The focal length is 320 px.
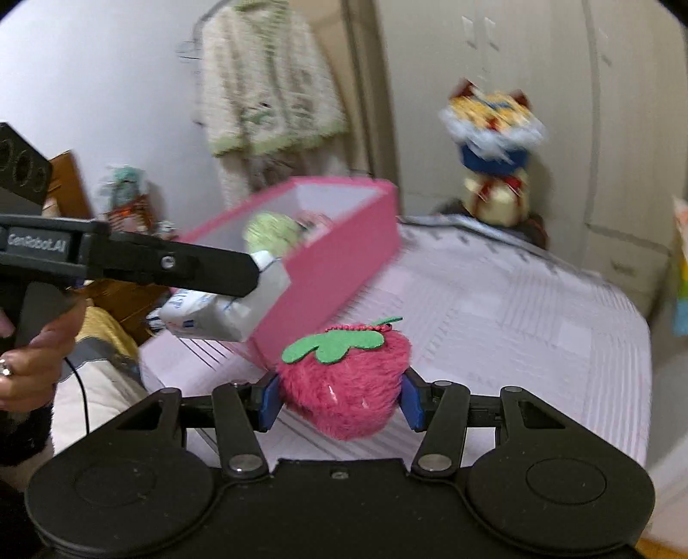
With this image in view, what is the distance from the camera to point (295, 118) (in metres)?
1.07

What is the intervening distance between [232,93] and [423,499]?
46.58 inches

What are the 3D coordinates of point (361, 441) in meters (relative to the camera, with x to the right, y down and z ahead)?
(0.019, 0.124, 0.257)

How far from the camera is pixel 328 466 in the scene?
0.06 metres

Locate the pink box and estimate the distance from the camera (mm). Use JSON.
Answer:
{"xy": [335, 267], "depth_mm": 364}

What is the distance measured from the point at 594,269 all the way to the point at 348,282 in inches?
38.36

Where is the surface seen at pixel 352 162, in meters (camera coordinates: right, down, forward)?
(0.058, -0.615, 1.356)

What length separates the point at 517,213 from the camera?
0.77 meters

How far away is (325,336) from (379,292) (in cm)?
28.8

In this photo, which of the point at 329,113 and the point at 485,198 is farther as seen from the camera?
the point at 329,113

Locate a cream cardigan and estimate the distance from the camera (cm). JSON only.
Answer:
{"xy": [266, 86], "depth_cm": 94.0}

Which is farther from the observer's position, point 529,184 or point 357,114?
point 357,114

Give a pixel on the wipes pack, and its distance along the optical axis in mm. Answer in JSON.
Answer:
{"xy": [223, 310], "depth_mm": 131}

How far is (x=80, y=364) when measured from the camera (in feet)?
2.31

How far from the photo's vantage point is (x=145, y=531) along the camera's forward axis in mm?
33

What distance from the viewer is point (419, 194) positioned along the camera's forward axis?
44.24 inches

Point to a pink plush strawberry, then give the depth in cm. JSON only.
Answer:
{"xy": [344, 379], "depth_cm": 11.7}

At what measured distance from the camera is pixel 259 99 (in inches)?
37.33

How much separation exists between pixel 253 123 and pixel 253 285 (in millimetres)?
1080

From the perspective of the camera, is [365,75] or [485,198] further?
[365,75]

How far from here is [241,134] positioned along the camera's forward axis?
962 mm
